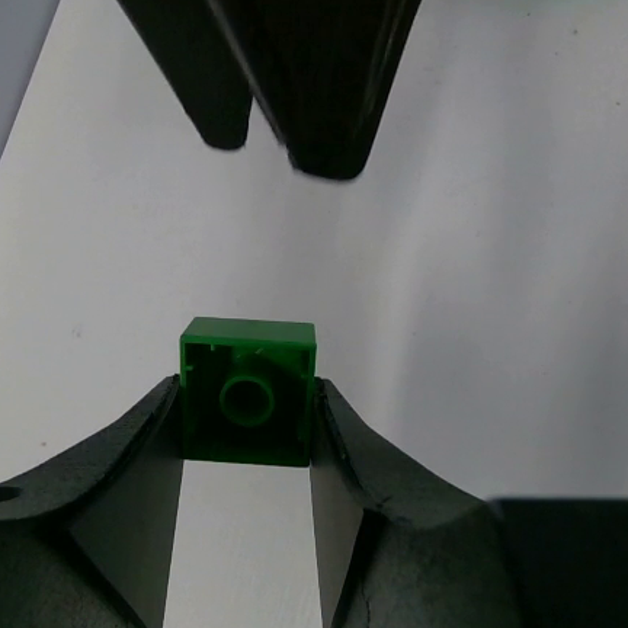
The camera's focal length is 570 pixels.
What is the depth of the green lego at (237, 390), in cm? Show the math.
Real size ≈ 3.0 cm
Endpoints: (182, 387), (311, 395)
Apparent size = √((311 - 182)² + (395 - 387)²) = 129 px
Depth = focal length × real size / apparent size = 570 × 3.0 / 129 = 13.3 cm
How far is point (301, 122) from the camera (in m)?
0.096
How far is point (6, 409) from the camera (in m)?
0.423
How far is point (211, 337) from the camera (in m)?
0.129
